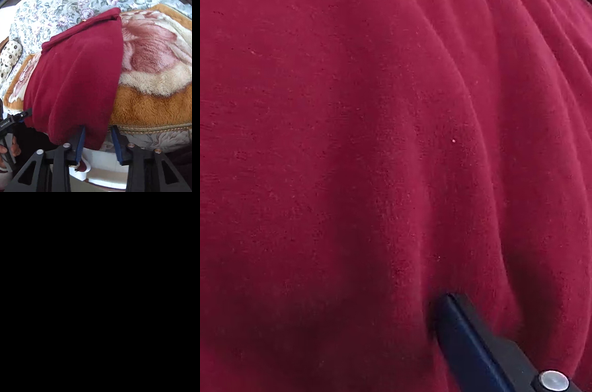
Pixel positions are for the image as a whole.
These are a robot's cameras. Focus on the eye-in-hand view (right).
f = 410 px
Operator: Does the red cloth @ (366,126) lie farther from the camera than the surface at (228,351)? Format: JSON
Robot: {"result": true}
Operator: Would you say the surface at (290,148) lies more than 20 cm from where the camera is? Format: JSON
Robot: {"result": false}
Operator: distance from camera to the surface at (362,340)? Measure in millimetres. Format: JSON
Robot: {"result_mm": 102}
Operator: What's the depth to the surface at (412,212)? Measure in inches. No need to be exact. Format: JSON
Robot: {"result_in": 4}
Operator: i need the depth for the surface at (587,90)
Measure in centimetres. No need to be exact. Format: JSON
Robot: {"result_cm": 21}
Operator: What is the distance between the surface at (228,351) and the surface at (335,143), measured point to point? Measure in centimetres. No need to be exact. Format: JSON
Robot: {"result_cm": 6}
